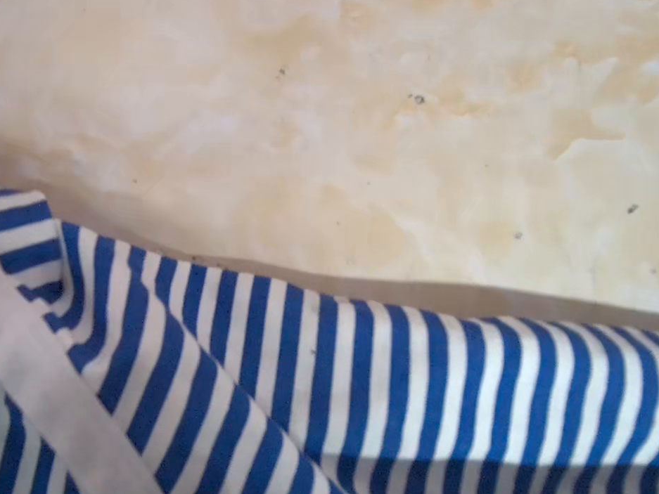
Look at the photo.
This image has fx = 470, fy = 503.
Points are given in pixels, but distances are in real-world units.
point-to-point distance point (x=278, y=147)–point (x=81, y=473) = 10.4 centimeters
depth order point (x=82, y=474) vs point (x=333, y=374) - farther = point (x=333, y=374)
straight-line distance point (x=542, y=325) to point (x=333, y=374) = 5.9 centimeters
